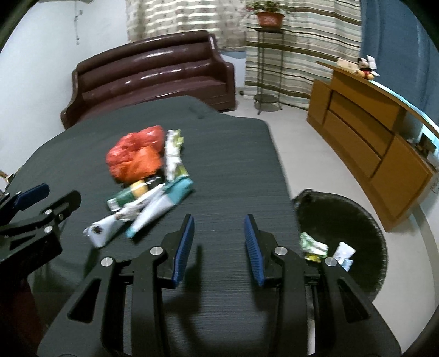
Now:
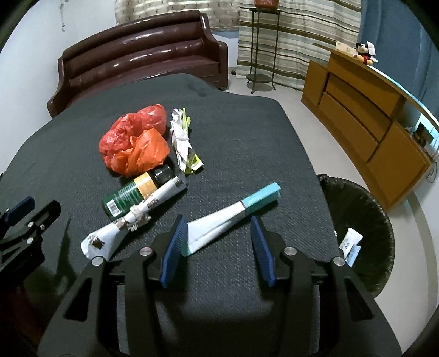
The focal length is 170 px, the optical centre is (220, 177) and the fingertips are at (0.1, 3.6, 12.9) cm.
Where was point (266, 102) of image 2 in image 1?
[253, 124]
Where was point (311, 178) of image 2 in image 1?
[283, 190]
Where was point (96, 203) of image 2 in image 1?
[100, 203]
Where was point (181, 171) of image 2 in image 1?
[169, 180]
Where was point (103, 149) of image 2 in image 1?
[109, 160]
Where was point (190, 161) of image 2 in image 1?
[177, 173]
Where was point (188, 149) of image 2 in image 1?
[176, 163]
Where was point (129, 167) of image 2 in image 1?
[128, 175]
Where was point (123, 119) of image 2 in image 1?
[127, 137]
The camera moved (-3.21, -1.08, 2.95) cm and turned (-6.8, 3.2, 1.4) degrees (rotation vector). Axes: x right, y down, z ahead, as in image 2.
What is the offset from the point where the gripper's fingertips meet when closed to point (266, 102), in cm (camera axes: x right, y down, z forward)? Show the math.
Match in image 1: (253, 124)
Lens distortion: too large to triangulate
Estimated depth ≈ 25.1 cm
Right of the camera ≈ 7.5 cm
Down from the camera ≈ -12.3 cm
From the fingertips = (right, down, depth) − fingertips = (7.5, -12.3, 25.1) − (0.1, 3.6, 12.9) = (7.4, -15.9, 12.2) cm
Would the fingertips close on that exact spot? no
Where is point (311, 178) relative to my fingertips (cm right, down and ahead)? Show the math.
Match in image 1: (283, 190)
Lens distortion: too large to triangulate
Estimated depth ≈ 15.1 cm
Right of the camera ≈ 9.1 cm
Down from the camera ≈ 0.0 cm
From the fingertips = (right, down, depth) − fingertips = (9.1, 0.0, 15.1) − (0.1, 3.6, 12.9) = (9.0, -3.6, 2.2) cm
Would the fingertips close on that exact spot? no
